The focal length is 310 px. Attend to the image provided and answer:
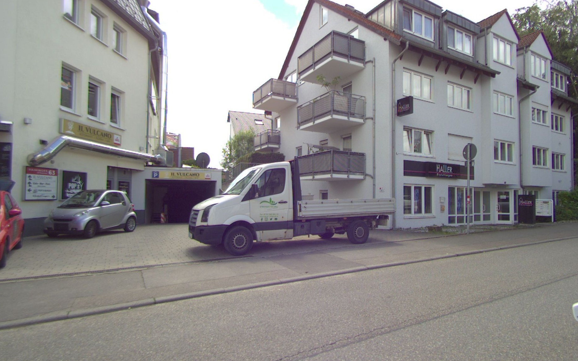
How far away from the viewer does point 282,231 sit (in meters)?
7.86

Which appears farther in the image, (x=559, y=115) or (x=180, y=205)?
(x=180, y=205)

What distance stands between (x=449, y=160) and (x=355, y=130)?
511 cm

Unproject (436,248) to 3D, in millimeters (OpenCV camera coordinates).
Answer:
(3828, 1702, 7973)

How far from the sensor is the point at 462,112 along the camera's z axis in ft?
54.2

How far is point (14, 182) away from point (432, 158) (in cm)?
1655

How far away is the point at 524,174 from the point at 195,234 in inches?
800

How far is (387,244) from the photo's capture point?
28.0 ft

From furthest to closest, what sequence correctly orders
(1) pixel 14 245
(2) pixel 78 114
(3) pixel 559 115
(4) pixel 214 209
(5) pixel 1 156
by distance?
(3) pixel 559 115, (2) pixel 78 114, (5) pixel 1 156, (1) pixel 14 245, (4) pixel 214 209

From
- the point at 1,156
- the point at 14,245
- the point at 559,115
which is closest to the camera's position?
the point at 14,245

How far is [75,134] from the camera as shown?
11795 mm

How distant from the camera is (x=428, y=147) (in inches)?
600

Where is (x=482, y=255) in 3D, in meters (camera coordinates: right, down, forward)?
(4.67, 1.73, 7.38)

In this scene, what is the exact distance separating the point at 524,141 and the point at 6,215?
947 inches

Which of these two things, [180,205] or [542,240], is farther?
[180,205]

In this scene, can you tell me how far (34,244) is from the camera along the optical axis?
7.98 meters

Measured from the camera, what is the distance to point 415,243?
865 centimetres

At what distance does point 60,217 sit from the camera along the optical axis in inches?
374

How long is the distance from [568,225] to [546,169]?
8.52 meters

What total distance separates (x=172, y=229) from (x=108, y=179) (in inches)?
210

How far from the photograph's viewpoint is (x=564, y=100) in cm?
2135

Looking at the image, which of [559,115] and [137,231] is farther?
[559,115]

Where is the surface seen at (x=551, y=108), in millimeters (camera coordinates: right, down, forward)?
(18553, -4874, 21692)
